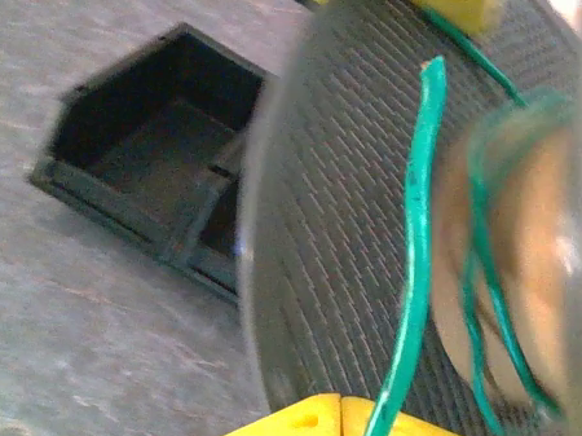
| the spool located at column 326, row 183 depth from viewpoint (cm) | 11 |
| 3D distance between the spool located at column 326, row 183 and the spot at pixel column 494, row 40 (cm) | 8 |
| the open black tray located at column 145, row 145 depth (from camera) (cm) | 46 |
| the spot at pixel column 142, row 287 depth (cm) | 38 |
